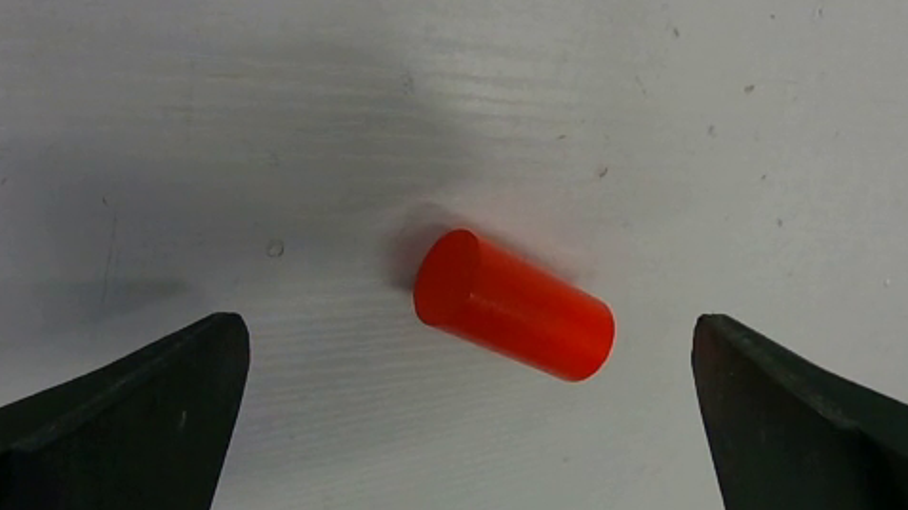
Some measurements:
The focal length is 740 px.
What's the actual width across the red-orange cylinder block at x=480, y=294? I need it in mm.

22mm

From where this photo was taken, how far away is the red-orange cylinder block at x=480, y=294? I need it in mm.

The red-orange cylinder block at x=480, y=294 sits about 169mm away.

